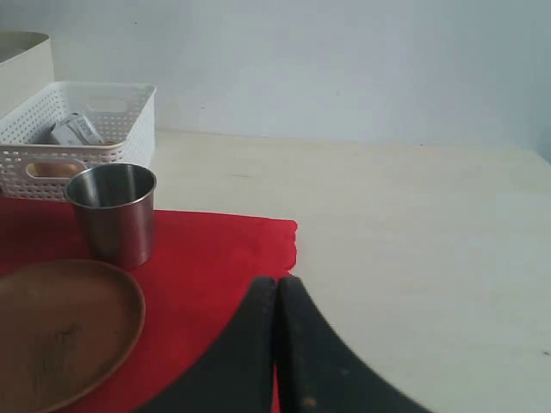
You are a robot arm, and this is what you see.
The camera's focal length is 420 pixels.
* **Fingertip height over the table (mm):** 196
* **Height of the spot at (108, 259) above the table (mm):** 26
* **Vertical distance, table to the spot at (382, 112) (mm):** 53
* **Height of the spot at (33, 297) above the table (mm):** 16
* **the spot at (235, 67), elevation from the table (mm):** 109
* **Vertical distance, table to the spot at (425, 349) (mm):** 0
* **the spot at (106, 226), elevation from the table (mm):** 65
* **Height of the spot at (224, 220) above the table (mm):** 19
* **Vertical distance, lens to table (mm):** 287
